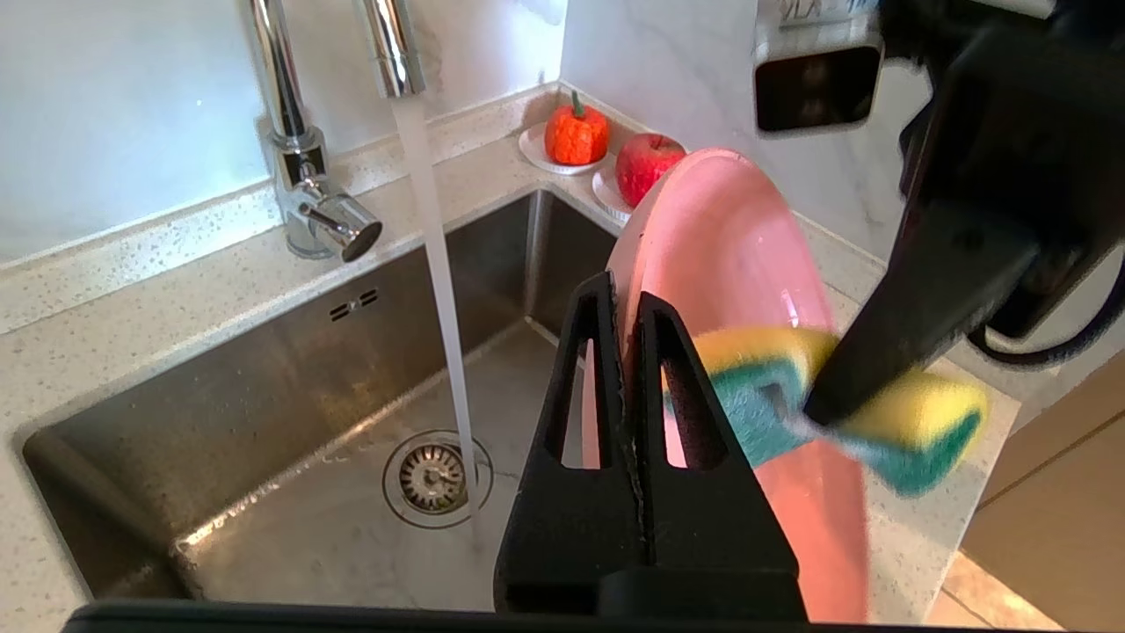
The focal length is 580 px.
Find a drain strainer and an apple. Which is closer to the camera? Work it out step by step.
Drain strainer: pixel (424, 473), depth ≈ 66.6 cm
Apple: pixel (654, 152), depth ≈ 59.4 cm
Compare the depths: 59.4 < 66.6
Closer to the camera: apple
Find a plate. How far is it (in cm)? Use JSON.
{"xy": [533, 148], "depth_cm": 69.6}
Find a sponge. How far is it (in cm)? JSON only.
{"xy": [911, 432], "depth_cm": 14.6}
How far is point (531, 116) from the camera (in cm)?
72.7
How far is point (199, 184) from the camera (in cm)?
48.5
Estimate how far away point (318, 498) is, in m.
0.628
